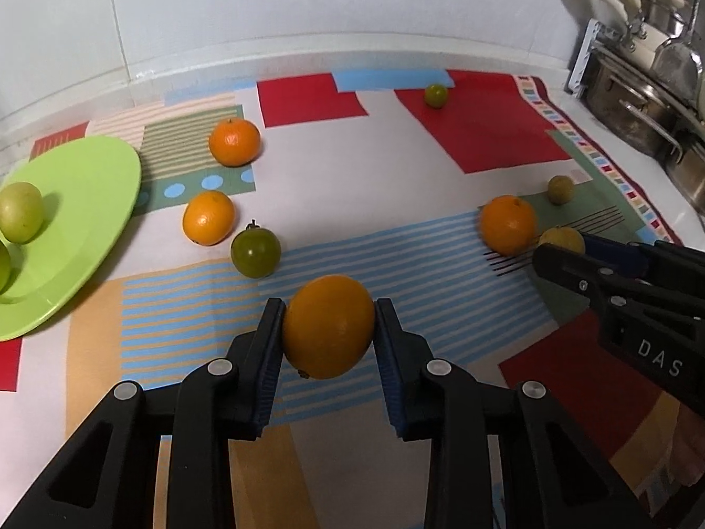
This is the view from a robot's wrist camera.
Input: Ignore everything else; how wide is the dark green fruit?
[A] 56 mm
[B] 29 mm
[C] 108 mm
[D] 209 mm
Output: B
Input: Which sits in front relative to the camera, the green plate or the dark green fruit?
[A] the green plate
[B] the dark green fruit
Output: B
